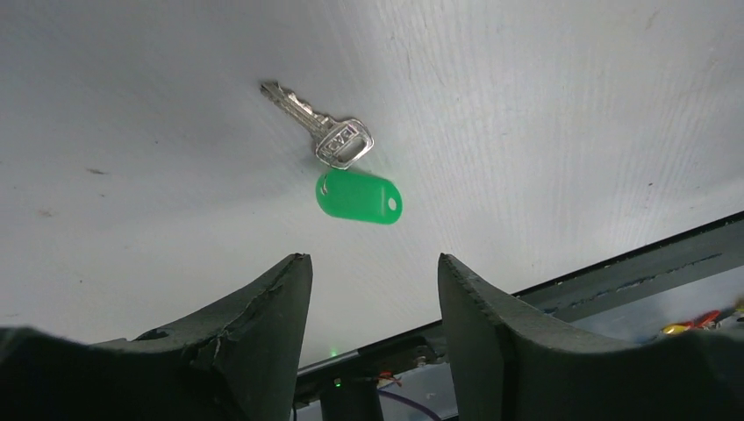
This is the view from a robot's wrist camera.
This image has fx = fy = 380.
How far off is the silver key at (342, 138) from the hand's fingertips? Roughly is fine. Reply in plain English. -> Right now, the silver key at (342, 138) is 0.05 m from the gripper tips.
How deep is the green plastic tag at (357, 196) relative to the fingertips, in the gripper's pointing direction? Roughly is fine. Reply in plain English. -> The along-axis distance from the fingertips to the green plastic tag at (357, 196) works out to 0.04 m.
